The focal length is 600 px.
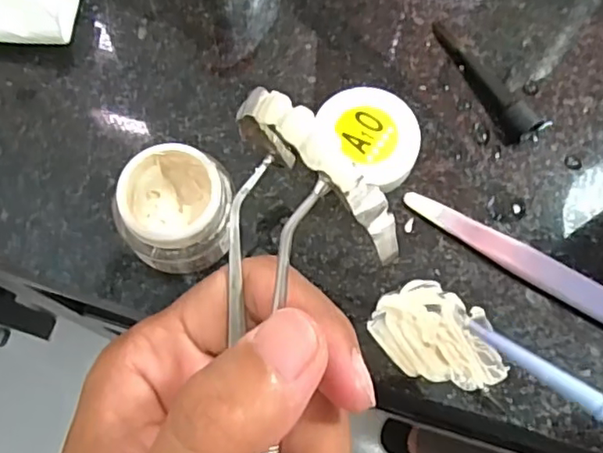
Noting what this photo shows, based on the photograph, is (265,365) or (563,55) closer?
(265,365)

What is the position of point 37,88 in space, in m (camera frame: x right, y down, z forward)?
(-0.084, -0.044, 0.193)

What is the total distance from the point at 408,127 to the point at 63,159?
105 millimetres

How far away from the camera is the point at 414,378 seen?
167 mm

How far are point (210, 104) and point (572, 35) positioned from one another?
0.401 ft

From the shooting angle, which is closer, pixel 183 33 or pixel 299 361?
pixel 299 361

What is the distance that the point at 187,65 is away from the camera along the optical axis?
0.645 ft

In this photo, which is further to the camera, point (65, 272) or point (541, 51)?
point (541, 51)

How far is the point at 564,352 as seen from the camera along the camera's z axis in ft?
0.557

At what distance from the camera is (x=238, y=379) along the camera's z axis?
11.6cm

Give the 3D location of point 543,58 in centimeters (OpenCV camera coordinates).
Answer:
(7.9, -5.5, 19.9)

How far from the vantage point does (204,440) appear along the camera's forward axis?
0.110 meters

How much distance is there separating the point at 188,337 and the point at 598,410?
9.5cm

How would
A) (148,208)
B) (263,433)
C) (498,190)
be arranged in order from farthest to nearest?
(498,190)
(148,208)
(263,433)

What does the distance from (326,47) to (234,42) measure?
0.100 feet

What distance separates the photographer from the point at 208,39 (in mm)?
199

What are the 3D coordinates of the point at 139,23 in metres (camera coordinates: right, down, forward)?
(-0.054, -0.067, 0.200)

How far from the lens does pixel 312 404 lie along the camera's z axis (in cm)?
14.2

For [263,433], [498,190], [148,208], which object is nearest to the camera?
[263,433]

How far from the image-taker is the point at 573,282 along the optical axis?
0.172 m

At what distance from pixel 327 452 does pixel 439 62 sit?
128 millimetres

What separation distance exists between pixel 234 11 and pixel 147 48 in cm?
3.2

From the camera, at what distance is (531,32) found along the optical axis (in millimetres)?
202
